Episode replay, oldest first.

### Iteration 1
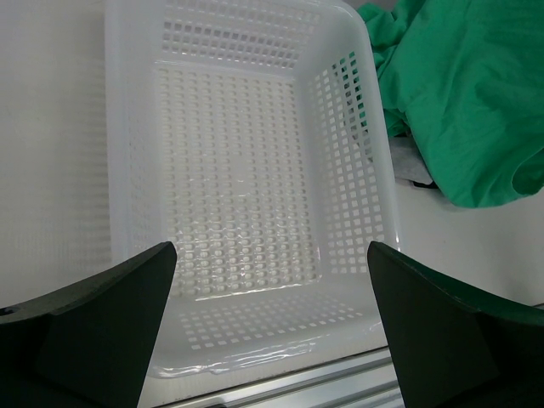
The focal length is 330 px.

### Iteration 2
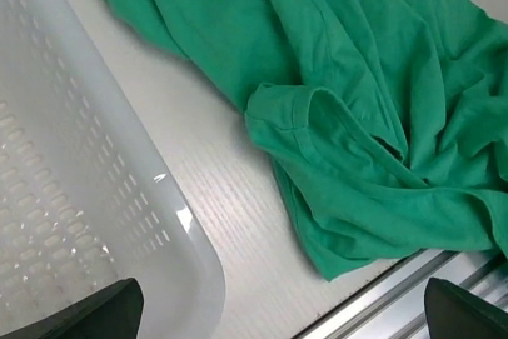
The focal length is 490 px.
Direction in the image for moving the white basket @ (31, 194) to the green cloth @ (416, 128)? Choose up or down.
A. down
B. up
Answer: B
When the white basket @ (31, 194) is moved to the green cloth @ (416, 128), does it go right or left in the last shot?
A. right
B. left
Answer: A
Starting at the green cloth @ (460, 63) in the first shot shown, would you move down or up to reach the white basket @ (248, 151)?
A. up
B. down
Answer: B
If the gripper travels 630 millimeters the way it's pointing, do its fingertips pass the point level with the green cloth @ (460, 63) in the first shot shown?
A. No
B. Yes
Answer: B
